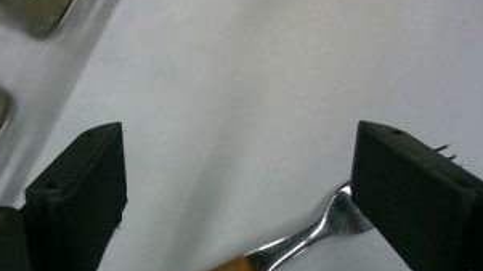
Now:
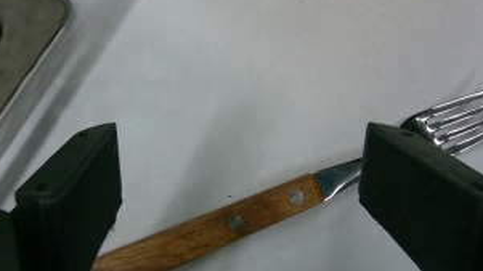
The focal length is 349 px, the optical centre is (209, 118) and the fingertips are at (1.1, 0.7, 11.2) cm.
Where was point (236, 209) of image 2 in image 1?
out of view
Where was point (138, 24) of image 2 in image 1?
[78, 111]
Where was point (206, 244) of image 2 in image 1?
out of view
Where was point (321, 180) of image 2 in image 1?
[255, 261]
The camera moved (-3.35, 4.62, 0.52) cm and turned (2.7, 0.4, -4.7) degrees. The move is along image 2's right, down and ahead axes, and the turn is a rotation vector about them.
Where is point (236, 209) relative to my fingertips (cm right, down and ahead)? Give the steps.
Same point in image 1: out of view, so can't triangulate
Estimated depth ≈ 14.1 cm
Right of the camera = (x - centre x) · depth / focal length = (236 - 209) · 14.1 / 349 = 1.1 cm
Down from the camera = (y - centre y) · depth / focal length = (209 - 118) · 14.1 / 349 = 3.7 cm
Offset = (right, down, depth) - fingertips = (1.1, 3.7, 14.1) - (1.1, 0.7, 11.2) = (0.0, 3.0, 2.9) cm
Between the fingers? no
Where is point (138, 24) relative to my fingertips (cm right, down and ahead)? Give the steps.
Same point in image 1: (78, 111)
Lens distortion: small
Without the rotation = (78, 111) rotated by (-2.7, -0.4, 4.7) degrees = (76, 117)
Parallax in y = 117 - 24 = 93 px
Pixels from centre = 117 - 118 = -1 px
Depth = (focal length · move down - pixels from centre · move ahead) / parallax = (349 · 4.62 - (-1) · 0.52) / 93 = (1612.38 - (-0.52)) / 93 = 1612.9 / 93 = 17.3 cm
Right of the camera = (x - centre x) · depth / focal length = (138 - 209) · 17.3 / 349 = -3.5 cm
Down from the camera = (y - centre y) · depth / focal length = (24 - 118) · 17.3 / 349 = -4.7 cm
Offset = (right, down, depth) - fingertips = (-3.5, -4.7, 17.3) - (1.1, 0.7, 11.2) = (-4.6, -5.4, 6.1) cm
Between the fingers? no
